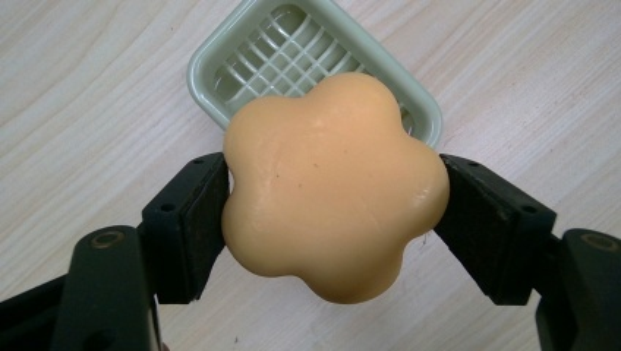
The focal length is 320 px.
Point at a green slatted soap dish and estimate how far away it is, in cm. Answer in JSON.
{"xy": [286, 41], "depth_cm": 17.6}
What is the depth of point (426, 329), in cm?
19.7
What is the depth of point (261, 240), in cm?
7.6
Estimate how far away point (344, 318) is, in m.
0.196
